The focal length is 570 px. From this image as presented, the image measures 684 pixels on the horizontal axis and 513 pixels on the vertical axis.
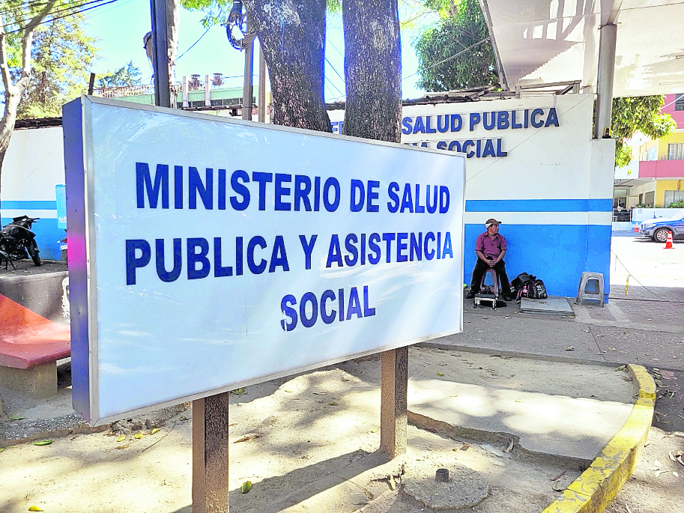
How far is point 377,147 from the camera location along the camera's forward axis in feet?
10.0

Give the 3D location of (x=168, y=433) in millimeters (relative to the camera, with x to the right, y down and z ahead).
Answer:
(-1199, 1220, 3937)

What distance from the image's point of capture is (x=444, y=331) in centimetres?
356

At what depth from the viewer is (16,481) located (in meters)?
3.20

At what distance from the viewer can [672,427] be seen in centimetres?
430

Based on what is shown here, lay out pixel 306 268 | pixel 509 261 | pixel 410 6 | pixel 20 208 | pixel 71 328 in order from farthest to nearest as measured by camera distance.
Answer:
1. pixel 410 6
2. pixel 20 208
3. pixel 509 261
4. pixel 306 268
5. pixel 71 328

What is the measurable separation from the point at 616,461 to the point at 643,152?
38.8 meters

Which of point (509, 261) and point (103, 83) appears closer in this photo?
point (509, 261)

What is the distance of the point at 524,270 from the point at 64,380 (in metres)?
7.48

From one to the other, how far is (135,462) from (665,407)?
4.11m

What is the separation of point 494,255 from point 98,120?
8032 millimetres

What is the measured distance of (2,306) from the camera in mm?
4866

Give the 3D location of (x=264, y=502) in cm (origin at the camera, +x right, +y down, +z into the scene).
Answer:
(-42, 132, 307)

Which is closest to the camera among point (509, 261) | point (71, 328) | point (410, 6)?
point (71, 328)

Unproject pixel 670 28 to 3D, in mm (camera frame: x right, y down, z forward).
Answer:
(5747, -3979, 9988)

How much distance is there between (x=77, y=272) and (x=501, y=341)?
5.61 meters

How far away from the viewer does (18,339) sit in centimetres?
490

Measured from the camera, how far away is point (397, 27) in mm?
4977

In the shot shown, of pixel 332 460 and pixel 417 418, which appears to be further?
pixel 417 418

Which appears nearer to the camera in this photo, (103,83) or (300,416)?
(300,416)

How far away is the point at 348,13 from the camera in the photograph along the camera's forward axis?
16.1 ft

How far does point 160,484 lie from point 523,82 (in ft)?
47.1

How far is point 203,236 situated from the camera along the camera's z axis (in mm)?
2253
